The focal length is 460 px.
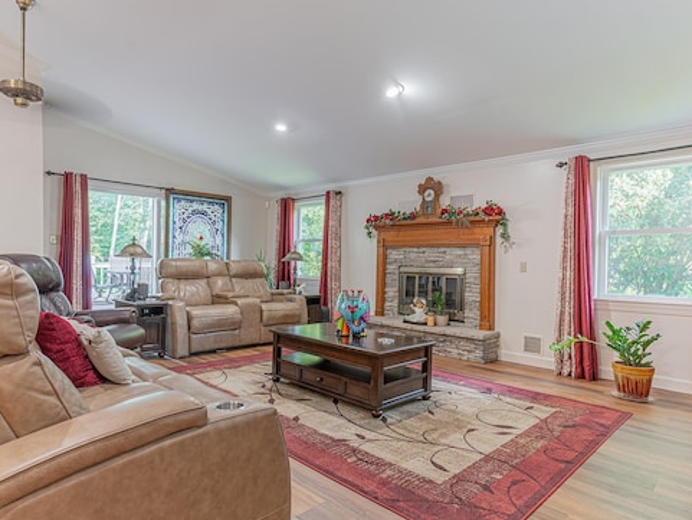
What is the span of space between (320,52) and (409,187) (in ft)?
9.00

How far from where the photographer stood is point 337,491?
2.18 m

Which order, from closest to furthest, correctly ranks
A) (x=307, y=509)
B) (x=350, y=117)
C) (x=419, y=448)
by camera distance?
(x=307, y=509) < (x=419, y=448) < (x=350, y=117)

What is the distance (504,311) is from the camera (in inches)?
207

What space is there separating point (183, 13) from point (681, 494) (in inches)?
170

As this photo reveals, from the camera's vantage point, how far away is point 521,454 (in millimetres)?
2662

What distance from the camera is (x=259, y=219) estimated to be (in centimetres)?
802

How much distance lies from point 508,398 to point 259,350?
2829 millimetres

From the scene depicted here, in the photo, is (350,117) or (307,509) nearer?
(307,509)

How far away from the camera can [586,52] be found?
3.32m

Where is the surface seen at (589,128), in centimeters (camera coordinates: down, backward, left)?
(-121, -439, -224)

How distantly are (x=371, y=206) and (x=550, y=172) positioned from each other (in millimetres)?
2420

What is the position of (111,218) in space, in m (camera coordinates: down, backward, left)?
(-0.59, -6.25, 3.32)

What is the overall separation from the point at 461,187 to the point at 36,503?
530 cm

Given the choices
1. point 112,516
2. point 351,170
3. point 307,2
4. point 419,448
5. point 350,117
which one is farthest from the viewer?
point 351,170

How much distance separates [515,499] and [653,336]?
2.64 metres

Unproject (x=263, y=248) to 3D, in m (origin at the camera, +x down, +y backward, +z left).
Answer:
(-0.20, -8.05, 1.48)

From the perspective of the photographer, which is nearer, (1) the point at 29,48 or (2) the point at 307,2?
(2) the point at 307,2

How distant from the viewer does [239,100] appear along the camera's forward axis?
4.72m

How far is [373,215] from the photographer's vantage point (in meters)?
6.51

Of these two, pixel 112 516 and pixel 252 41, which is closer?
pixel 112 516

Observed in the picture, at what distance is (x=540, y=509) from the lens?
6.88 ft

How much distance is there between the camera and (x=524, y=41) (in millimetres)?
3277
